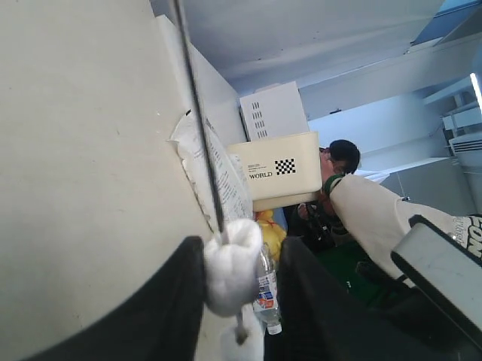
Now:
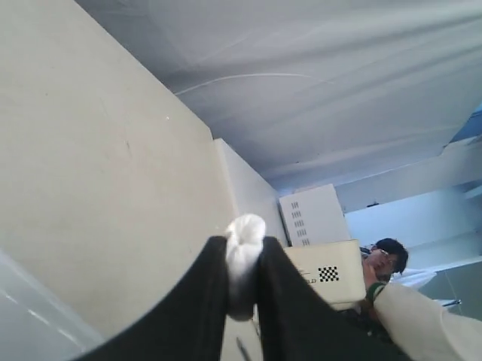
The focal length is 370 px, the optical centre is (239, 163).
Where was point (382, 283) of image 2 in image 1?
[339, 176]
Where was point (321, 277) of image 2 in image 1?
[278, 170]
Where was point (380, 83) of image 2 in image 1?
out of view
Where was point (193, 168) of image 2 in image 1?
[124, 41]
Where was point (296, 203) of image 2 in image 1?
[257, 103]
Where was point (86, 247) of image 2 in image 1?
out of view
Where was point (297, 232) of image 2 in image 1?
[257, 133]
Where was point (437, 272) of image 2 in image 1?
[390, 173]
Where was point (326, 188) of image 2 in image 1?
[289, 86]
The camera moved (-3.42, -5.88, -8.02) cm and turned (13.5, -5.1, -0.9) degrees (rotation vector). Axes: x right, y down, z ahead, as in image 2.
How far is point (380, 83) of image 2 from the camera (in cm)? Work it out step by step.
In image 1: out of view, so can't triangulate
Depth by eye ≈ 114.1 cm
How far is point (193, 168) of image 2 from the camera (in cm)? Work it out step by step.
In image 1: (124, 41)
Lens distortion: small
Corrected for the turn = (124, 41) rotated by (-13.5, 5.1, 0.9) degrees = (165, 133)
Shift in y = 133 - 168 = -35 px
Pixels from centre = 133 - 163 = -30 px
Depth = (focal length * move down - pixels from centre * move ahead) / shift = (370 * (-5.88) - (-30) * (-8.02)) / (-35) = (-2175.6 - 240.6) / (-35) = -2416.2 / (-35) = 69.0 cm
